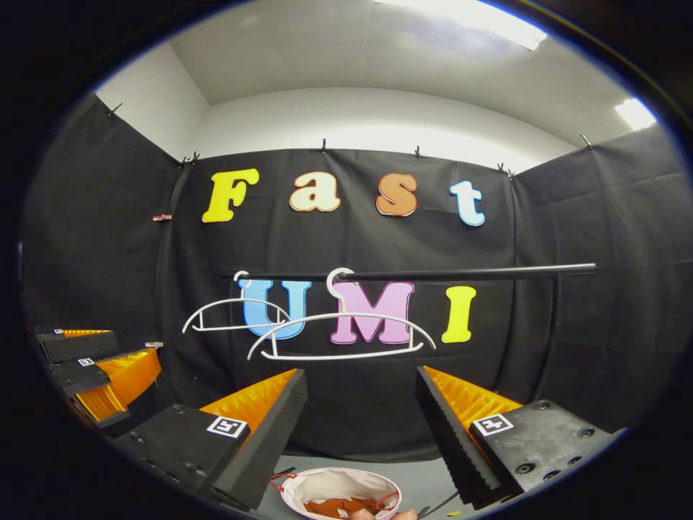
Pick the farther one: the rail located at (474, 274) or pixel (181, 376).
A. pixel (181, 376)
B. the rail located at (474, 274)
A
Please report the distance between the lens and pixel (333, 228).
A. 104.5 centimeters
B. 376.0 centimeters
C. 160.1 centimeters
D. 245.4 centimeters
A
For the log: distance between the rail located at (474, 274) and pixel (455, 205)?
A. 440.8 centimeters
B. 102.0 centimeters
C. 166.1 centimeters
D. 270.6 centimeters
B
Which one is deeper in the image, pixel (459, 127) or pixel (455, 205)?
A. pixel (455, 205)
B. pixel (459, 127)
B
